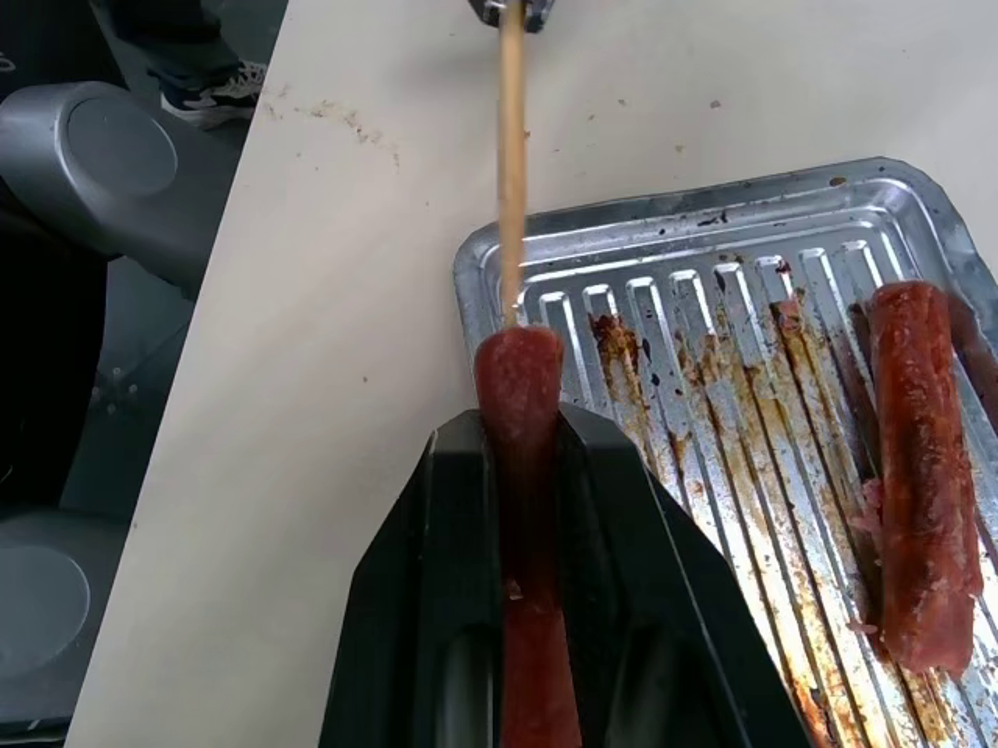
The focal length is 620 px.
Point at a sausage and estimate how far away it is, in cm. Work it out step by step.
Position in the image: (930, 560)
Edges: (917, 281), (935, 665)
Size in the image = sqrt((935 - 917)^2 + (665 - 281)^2) = 384 px
True size: about 9.5 cm
Distance from the camera = focal length * true size / size in the image = 620 * 9.5 / 384 = 15.3 cm
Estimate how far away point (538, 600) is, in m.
0.086
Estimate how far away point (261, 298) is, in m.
0.178
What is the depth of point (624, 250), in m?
0.181
